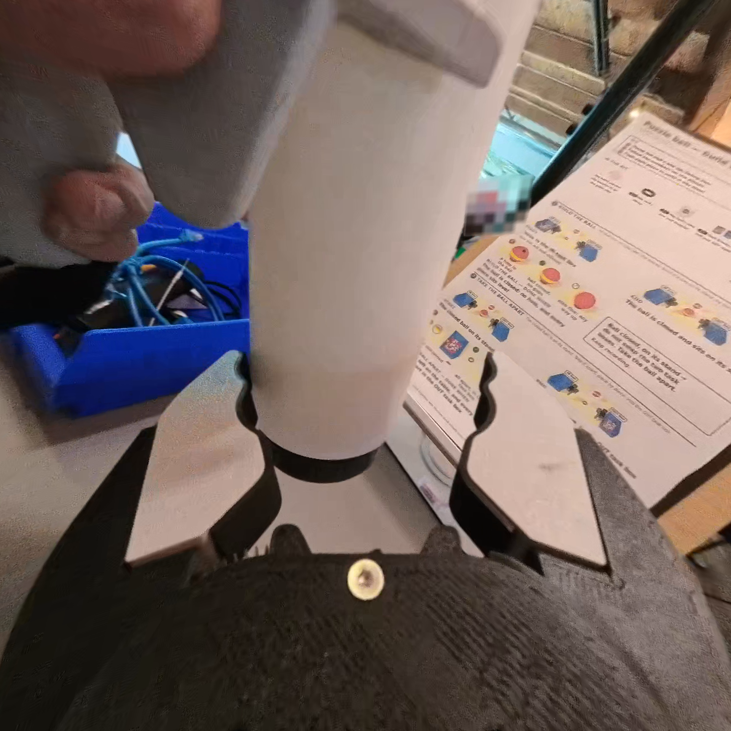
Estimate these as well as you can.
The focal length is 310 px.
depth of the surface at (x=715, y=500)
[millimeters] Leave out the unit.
258
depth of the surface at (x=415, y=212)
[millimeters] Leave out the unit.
73
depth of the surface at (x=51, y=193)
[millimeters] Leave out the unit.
81
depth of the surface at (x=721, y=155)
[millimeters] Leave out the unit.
336
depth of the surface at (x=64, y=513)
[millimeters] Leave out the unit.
202
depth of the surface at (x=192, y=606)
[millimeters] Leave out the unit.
47
